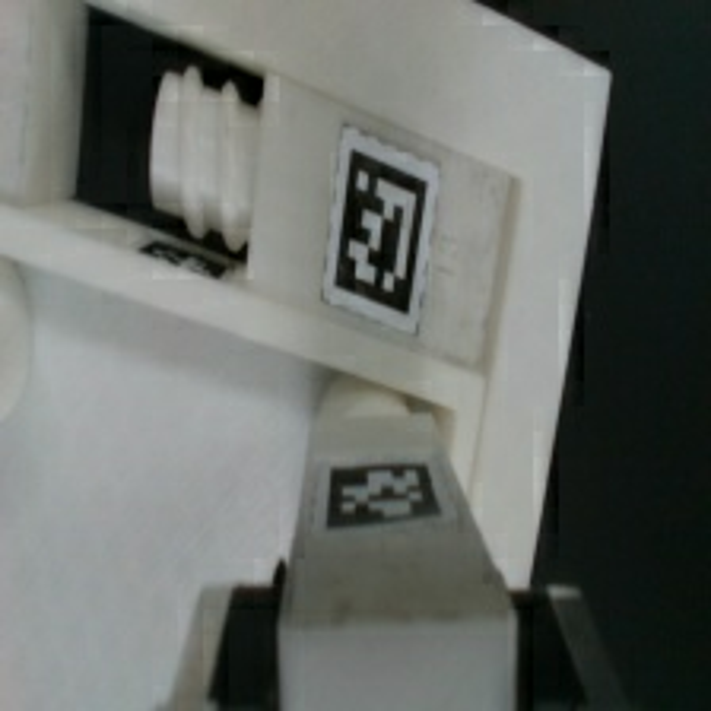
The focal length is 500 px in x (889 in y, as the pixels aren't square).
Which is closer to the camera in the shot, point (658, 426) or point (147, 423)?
point (147, 423)

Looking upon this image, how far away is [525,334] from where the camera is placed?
0.14 meters

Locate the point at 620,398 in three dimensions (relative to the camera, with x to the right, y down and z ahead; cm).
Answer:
(8.9, 0.9, 17.2)

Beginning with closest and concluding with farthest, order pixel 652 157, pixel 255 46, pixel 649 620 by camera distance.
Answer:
pixel 255 46 < pixel 652 157 < pixel 649 620

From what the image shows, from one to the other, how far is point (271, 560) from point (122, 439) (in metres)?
0.05

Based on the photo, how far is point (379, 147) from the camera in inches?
4.92

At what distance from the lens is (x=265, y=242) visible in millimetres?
125

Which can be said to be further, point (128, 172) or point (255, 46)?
point (128, 172)

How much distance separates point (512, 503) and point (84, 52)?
0.448 feet

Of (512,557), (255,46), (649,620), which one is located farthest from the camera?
(649,620)

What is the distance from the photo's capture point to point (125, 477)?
152mm

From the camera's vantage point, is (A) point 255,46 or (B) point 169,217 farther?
(B) point 169,217

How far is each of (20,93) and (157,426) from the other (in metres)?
0.06

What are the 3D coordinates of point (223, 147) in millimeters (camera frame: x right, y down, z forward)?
(-34, -29, 126)

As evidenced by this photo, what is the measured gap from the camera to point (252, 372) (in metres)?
0.15

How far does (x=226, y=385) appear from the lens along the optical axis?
0.501 feet

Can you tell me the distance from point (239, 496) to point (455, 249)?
79 millimetres

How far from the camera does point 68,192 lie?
0.14 metres

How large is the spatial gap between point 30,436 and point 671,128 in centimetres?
20.6

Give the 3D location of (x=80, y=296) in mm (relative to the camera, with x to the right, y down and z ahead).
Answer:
(-80, -9, 145)

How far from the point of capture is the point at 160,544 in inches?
6.14

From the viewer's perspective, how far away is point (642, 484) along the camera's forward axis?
0.18 metres
